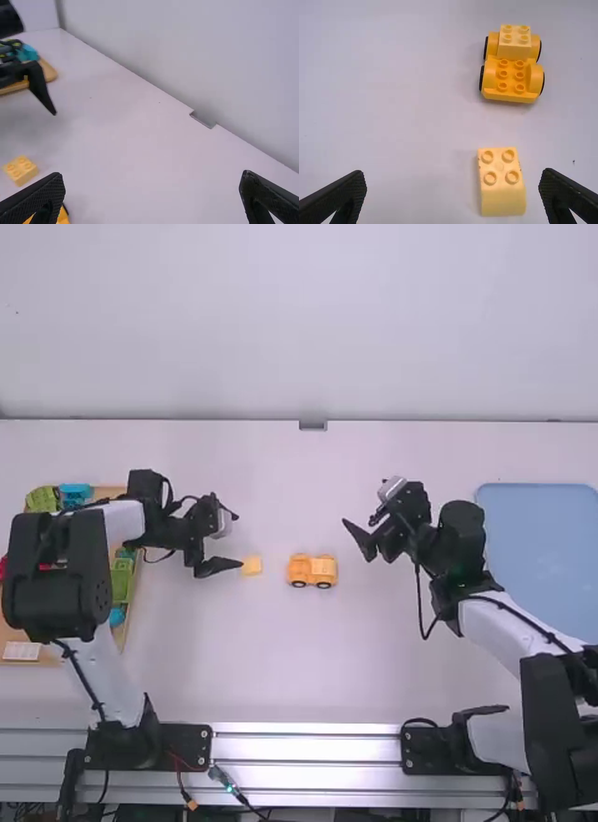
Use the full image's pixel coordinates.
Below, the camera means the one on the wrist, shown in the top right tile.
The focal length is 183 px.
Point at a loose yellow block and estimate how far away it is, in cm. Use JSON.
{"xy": [503, 203], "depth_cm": 13.3}
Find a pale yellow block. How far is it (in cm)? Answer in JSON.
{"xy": [514, 51], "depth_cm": 18.6}
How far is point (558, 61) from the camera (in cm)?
21.9
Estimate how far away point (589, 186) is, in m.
0.148
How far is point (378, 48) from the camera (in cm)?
25.5
